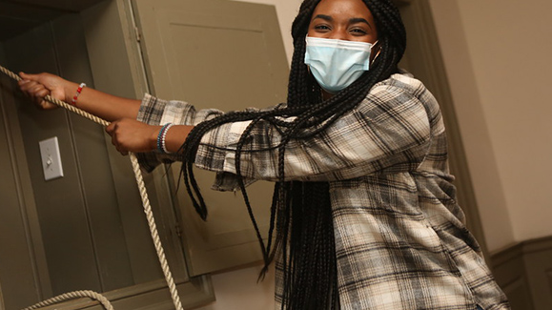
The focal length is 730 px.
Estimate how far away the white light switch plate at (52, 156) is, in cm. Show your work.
Opposite edges: (48, 138), (54, 179)
Actual size ≈ 13.5 cm
Size in pixels = √((54 − 48)² + (179 − 138)²) = 41 px
Distance = focal length × actual size ÷ size in pixels = 730 × 13.5 ÷ 41 = 240.4 cm
